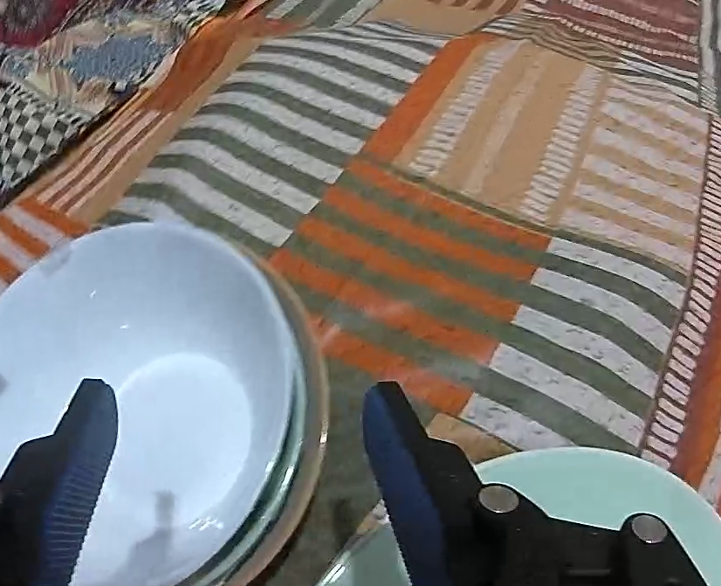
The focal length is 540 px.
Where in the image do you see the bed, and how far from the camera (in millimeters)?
(556, 173), 291 millimeters

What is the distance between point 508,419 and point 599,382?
0.146ft

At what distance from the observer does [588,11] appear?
0.497 metres

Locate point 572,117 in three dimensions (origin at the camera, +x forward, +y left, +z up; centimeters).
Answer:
(31.0, -13.8, 10.5)

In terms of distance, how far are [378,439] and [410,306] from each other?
5.36 inches

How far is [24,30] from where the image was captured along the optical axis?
0.647m

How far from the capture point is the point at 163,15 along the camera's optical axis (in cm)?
64.3

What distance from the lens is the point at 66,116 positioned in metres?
0.496

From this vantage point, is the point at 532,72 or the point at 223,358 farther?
the point at 532,72

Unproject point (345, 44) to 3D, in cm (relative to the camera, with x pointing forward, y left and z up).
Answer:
(35.3, 0.5, 17.3)

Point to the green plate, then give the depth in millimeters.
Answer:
(648, 486), 176 millimeters

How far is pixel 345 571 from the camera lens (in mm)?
156

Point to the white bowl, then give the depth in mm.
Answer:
(130, 390), 206 mm

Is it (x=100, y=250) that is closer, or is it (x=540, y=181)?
(x=100, y=250)

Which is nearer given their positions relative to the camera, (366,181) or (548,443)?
(548,443)

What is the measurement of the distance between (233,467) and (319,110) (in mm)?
221

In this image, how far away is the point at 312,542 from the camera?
0.190 meters

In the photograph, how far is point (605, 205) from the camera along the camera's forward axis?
275mm

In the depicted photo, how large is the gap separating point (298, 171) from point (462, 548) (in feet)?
0.813

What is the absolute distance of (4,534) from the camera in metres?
0.063
